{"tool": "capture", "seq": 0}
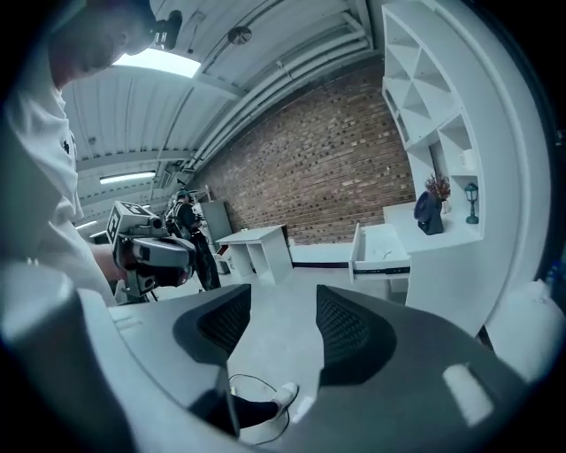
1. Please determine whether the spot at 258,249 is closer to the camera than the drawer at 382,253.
Nope.
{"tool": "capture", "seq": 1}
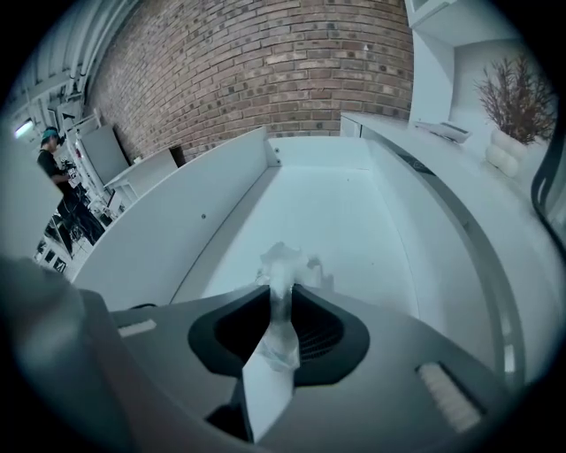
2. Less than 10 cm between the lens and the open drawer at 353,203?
Nope.
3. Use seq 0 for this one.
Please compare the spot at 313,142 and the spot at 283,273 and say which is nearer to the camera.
The spot at 313,142.
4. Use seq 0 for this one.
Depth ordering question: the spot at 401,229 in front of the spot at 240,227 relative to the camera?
Yep.
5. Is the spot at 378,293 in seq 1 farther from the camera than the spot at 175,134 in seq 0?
Nope.
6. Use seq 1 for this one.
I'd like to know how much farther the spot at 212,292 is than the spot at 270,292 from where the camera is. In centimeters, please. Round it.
4 cm.
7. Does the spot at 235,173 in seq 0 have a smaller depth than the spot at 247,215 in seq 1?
Nope.
